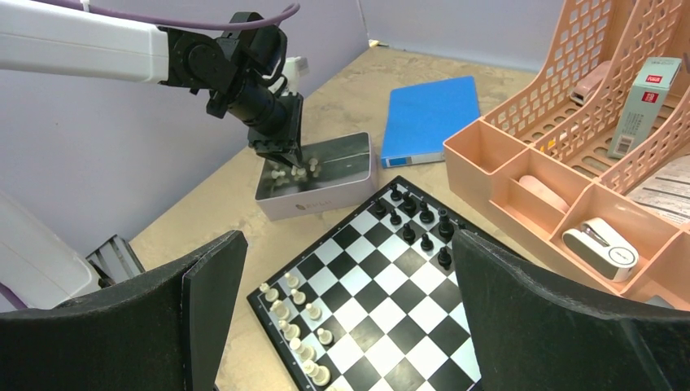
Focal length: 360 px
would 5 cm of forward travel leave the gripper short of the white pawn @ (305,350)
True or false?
False
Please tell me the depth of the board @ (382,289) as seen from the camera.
42.5 cm.
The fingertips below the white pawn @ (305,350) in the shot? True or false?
False.
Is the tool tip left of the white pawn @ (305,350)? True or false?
False
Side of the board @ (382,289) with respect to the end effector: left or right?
Hmm, right.
